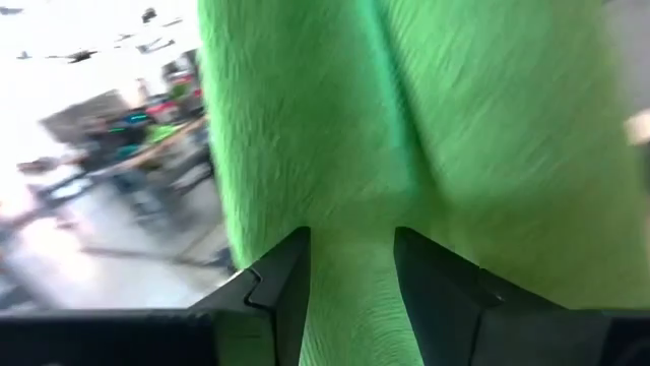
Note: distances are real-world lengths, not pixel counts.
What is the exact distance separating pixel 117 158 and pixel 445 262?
4045 millimetres

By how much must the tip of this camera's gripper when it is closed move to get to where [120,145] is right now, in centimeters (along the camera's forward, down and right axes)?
(338.2, -44.7, -222.7)

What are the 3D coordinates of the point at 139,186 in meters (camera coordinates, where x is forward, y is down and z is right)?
(3.297, 0.007, -1.895)

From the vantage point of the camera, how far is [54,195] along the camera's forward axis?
10.814 ft

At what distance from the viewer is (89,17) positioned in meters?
3.358

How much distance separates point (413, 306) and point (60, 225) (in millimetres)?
4262

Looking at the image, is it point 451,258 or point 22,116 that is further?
point 22,116

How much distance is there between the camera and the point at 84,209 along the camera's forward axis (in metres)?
3.433

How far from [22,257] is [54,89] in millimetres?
1636

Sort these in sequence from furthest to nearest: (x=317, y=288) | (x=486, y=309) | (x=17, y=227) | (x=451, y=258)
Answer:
(x=17, y=227) → (x=317, y=288) → (x=451, y=258) → (x=486, y=309)

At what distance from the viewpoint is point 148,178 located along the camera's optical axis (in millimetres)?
3268

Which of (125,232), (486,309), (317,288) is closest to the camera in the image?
(486,309)

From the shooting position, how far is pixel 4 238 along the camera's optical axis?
9.127ft

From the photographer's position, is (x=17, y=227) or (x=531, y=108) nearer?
(x=531, y=108)

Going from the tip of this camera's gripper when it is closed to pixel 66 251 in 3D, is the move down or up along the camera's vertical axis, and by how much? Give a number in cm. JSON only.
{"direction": "down", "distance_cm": 63.5}

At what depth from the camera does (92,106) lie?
11.103 ft

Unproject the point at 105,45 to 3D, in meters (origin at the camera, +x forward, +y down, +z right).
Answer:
(3.430, -1.483, -2.345)

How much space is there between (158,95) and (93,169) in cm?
104.0

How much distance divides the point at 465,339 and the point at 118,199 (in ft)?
13.679

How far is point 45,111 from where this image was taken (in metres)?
3.213

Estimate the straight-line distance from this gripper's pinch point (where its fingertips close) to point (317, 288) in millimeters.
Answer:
25

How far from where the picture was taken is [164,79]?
3664 mm

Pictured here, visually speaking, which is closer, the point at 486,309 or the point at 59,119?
the point at 486,309

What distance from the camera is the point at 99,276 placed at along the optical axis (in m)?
3.194

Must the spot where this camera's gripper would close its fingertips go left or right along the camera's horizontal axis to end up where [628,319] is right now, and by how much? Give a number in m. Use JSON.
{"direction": "right", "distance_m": 0.022}

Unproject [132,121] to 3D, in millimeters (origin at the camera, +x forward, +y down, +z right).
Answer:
(3512, -693, -2098)

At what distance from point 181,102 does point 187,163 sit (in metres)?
0.791
